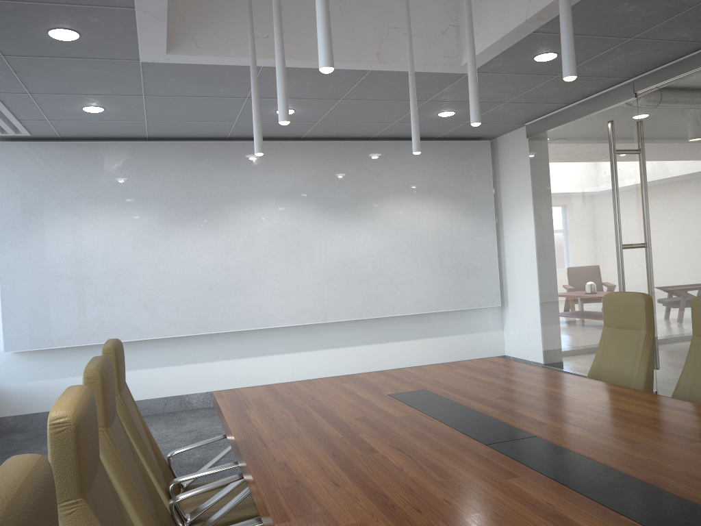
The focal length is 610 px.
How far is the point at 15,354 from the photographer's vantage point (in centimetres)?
729

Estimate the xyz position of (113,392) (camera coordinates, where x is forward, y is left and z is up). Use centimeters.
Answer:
(259, 101, -55)

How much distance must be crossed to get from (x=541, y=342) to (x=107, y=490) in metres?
7.30

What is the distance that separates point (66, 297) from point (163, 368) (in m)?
1.47

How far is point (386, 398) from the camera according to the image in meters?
3.73

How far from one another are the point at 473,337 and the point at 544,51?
482cm

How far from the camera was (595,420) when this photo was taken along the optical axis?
2948 millimetres

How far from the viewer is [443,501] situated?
2.09m

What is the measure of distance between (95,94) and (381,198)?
4030 mm

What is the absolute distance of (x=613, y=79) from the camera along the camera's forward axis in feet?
21.0

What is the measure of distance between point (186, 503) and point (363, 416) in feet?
3.80

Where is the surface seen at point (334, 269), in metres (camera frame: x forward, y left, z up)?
(8.29, 0.22, -0.09)

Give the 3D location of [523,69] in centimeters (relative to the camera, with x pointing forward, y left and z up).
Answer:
(586, -167, 187)

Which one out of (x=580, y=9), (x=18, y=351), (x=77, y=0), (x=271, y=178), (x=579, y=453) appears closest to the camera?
(x=579, y=453)

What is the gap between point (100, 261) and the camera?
7.41m

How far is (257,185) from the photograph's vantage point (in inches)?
315

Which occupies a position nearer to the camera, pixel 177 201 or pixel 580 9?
pixel 580 9

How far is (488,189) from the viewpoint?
9033mm

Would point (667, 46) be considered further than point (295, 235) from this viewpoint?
No

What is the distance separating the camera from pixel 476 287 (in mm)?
8935

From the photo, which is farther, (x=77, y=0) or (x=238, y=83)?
(x=238, y=83)

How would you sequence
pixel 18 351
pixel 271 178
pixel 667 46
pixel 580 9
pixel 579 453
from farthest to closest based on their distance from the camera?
1. pixel 271 178
2. pixel 18 351
3. pixel 667 46
4. pixel 580 9
5. pixel 579 453

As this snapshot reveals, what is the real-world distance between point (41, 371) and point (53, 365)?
145 mm
